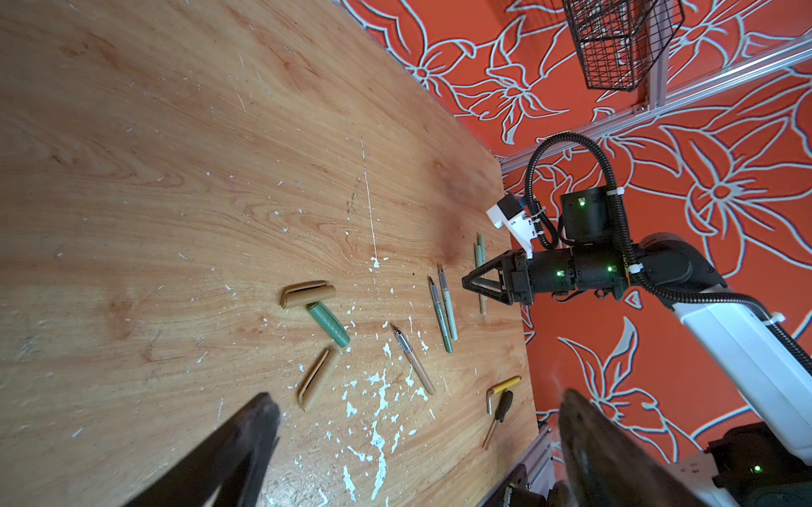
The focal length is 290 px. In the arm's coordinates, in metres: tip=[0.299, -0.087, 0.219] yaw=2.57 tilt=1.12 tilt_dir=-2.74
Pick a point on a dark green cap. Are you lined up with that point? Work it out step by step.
Dark green cap: pixel (329, 324)
Spot straight below the gripper: (201, 384)
Gap right in the picture ≈ 0.102 m
Gap up in the picture ≈ 0.049 m
Picture right, in the arm's axes = (cos(yaw), sin(yaw)) = (cos(2.57), sin(2.57)) = (-0.841, 0.541)
Picture up, in the arm's axes = (-sin(yaw), cos(yaw)) = (-0.541, -0.841)
Move = gap right × picture right + gap up × picture up = 0.102 × (-0.841, 0.541) + 0.049 × (-0.541, -0.841) = (-0.112, 0.014) m
Target = tip + move = (0.299, -0.087) + (-0.112, 0.014) = (0.187, -0.073) m
Distance to move = √((-0.112)² + 0.014²) = 0.113 m
Lined up (within 0.02 m)? 0.113 ≥ 0.02, so no
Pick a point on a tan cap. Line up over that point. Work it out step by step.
Tan cap: pixel (308, 295)
Spot straight below the gripper: (201, 384)
Gap right in the picture ≈ 0.073 m
Gap up in the picture ≈ 0.075 m
Picture right, in the arm's axes = (cos(yaw), sin(yaw)) = (cos(2.57), sin(2.57)) = (-0.841, 0.541)
Picture up, in the arm's axes = (-sin(yaw), cos(yaw)) = (-0.541, -0.841)
Move = gap right × picture right + gap up × picture up = 0.073 × (-0.841, 0.541) + 0.075 × (-0.541, -0.841) = (-0.102, -0.024) m
Target = tip + move = (0.299, -0.087) + (-0.102, -0.024) = (0.197, -0.111) m
Distance to move = √((-0.102)² + (-0.024)²) = 0.105 m
Lined up already (within 0.02 m)? 0.105 ≥ 0.02, so no
